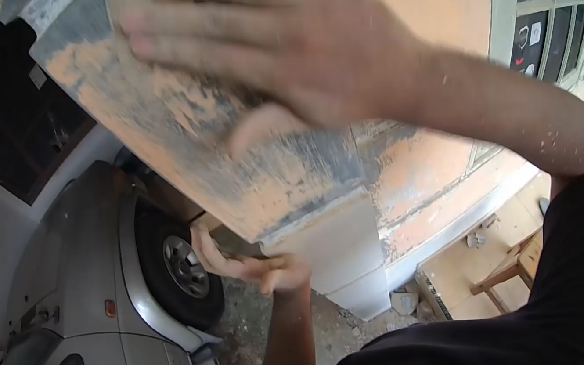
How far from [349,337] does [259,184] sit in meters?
1.41

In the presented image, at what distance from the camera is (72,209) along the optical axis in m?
1.04

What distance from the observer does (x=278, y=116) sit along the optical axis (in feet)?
0.53

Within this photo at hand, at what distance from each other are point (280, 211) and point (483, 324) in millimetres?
259

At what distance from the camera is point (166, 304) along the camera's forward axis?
1.02m

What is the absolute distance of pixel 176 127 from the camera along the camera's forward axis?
0.585 feet

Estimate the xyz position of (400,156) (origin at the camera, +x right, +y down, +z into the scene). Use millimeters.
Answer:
(185, -47, 434)

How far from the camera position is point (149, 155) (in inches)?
7.26

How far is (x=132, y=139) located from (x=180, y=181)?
0.190 ft

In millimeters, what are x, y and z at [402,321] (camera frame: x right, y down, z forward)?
(607, 751, 1242)

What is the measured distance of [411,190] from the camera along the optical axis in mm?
541

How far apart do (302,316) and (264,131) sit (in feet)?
0.95

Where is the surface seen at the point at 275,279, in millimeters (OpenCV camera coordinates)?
(-17, 100, 267)

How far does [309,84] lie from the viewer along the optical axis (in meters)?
0.14

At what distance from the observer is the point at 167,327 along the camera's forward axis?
0.97 m

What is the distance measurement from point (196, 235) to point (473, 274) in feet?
4.22

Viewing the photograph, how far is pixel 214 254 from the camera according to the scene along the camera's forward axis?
11.33 inches
